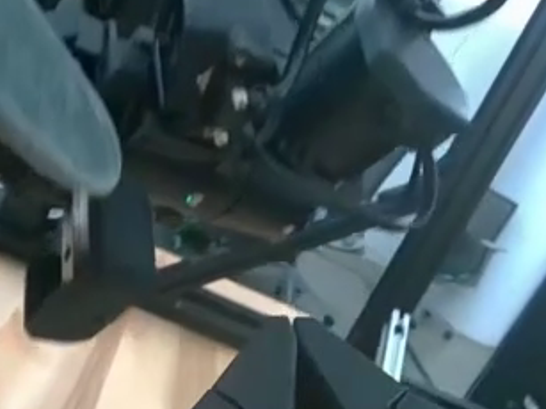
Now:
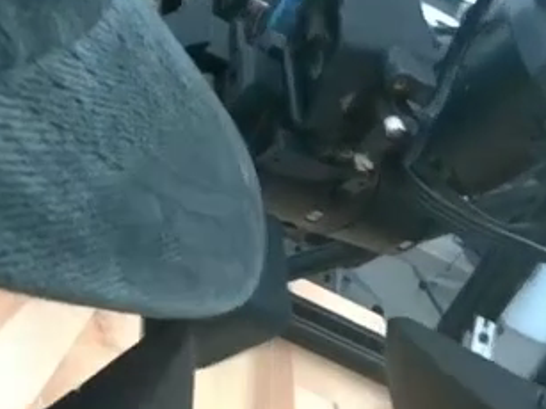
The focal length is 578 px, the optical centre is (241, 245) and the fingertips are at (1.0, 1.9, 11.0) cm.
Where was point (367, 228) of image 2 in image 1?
[249, 214]
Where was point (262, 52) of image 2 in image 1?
[134, 46]
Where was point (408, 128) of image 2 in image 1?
[252, 101]
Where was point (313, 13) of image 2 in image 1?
[171, 7]
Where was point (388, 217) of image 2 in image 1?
[265, 202]
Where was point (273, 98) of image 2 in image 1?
[139, 84]
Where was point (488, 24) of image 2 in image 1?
[343, 23]
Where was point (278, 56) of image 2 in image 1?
[148, 49]
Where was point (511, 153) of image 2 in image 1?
[365, 140]
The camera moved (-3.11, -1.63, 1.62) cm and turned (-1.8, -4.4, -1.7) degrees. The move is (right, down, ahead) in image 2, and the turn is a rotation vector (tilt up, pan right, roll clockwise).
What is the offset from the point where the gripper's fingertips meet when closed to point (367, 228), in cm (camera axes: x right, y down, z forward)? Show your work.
In image 1: (249, 214)
Lens distortion: small
Corrected for the turn = (249, 214) rotated by (1.8, 4.4, 1.7) degrees = (295, 196)
Shift in x = 295 − 367 = -72 px
Pixels from centre = 295 − 241 = 54 px
Depth = (focal length × move right − pixels from centre × move ahead) ÷ shift = (578 × (-3.11) − 54 × 1.62) ÷ (-72) = (-1797.58 − 87.48) ÷ (-72) = -1885.06 ÷ (-72) = 26.2 cm
Right of the camera = (x − centre x) × depth ÷ focal length = (367 − 241) × 26.2 ÷ 578 = 5.7 cm
Down from the camera = (y − centre y) × depth ÷ focal length = (228 − 245) × 26.2 ÷ 578 = -0.8 cm
From the fingertips = (right, down, depth) − fingertips = (5.7, -0.8, 26.2) − (1.0, 1.9, 11.0) = (4.7, -2.7, 15.2) cm
Between the fingers? no
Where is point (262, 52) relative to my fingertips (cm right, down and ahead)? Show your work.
In image 1: (134, 46)
Lens distortion: small
Corrected for the turn = (134, 46) rotated by (1.8, 4.4, 1.7) degrees = (185, 25)
Shift in x = 185 − 262 = -77 px
Pixels from centre = 185 − 241 = -56 px
Depth = (focal length × move right − pixels from centre × move ahead) ÷ shift = (578 × (-3.11) − (-56) × 1.62) ÷ (-77) = (-1797.58 − (-90.72)) ÷ (-77) = -1706.86 ÷ (-77) = 22.2 cm
Right of the camera = (x − centre x) × depth ÷ focal length = (262 − 241) × 22.2 ÷ 578 = 0.8 cm
Down from the camera = (y − centre y) × depth ÷ focal length = (52 − 245) × 22.2 ÷ 578 = -7.4 cm
From the fingertips = (right, down, depth) − fingertips = (0.8, -7.4, 22.2) − (1.0, 1.9, 11.0) = (-0.2, -9.3, 11.2) cm
Between the fingers? no
